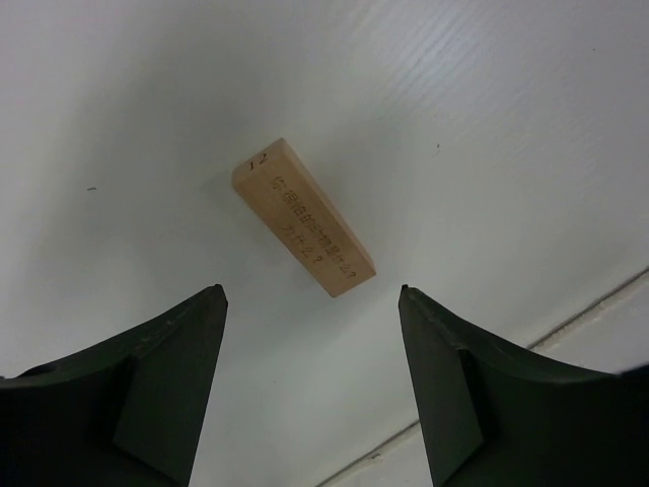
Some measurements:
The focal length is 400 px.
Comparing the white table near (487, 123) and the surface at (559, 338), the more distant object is the surface at (559, 338).
